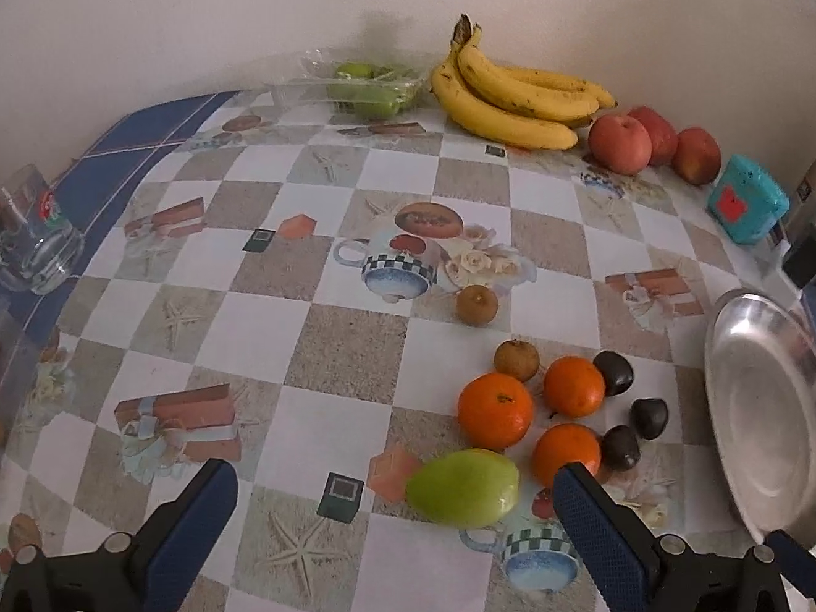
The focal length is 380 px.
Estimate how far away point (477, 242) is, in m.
0.275
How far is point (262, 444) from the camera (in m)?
0.203
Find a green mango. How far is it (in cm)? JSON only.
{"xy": [469, 488], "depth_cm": 16.0}
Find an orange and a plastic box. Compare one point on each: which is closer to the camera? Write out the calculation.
Orange: pixel (496, 407), depth ≈ 18.0 cm
Plastic box: pixel (396, 86), depth ≈ 32.2 cm
Comparison: 18.0 < 32.2
Closer to the camera: orange
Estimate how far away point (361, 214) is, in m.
0.290
